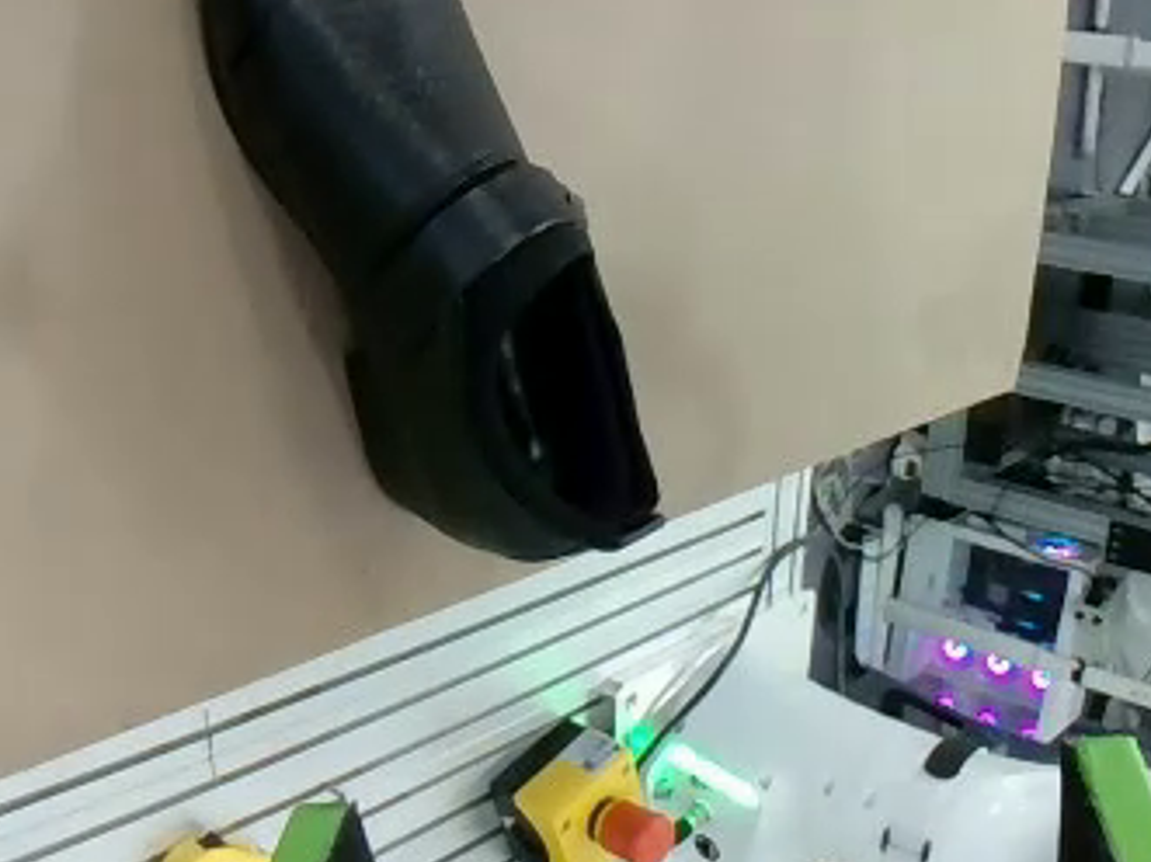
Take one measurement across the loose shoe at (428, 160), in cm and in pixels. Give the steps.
Real span ≈ 7.5 cm
Endpoints: (289, 218), (514, 125)
Span in the image = √((514 − 289)² + (218 − 125)²) = 243 px
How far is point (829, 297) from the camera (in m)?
0.679
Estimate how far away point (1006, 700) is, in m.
2.903
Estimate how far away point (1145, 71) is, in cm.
220.3
